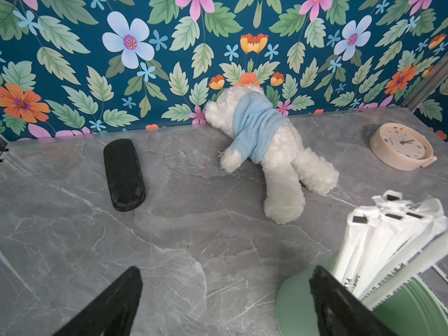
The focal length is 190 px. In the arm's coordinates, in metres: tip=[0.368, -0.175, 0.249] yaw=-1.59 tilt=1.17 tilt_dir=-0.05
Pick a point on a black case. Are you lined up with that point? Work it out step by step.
Black case: pixel (124, 174)
Going straight down, the gripper lands at: (215, 315)
Gap right in the image: about -0.186 m
Gap up in the image: about 0.201 m
Image right, in the arm's axes = (cos(yaw), sin(yaw)) = (cos(-1.59), sin(-1.59)) = (-0.019, -1.000)
Image up, in the arm's axes = (-sin(yaw), cos(yaw)) = (1.000, -0.019)
Move = gap right * image right + gap up * image up = -0.186 * (-0.019, -1.000) + 0.201 * (1.000, -0.019) = (0.205, 0.182) m
Target = tip + move = (0.368, -0.175) + (0.205, 0.182) = (0.573, 0.007) m
Distance to move = sqrt(0.205^2 + 0.182^2) = 0.274 m
Lined up (within 0.02 m)? 0.274 >= 0.02, so no
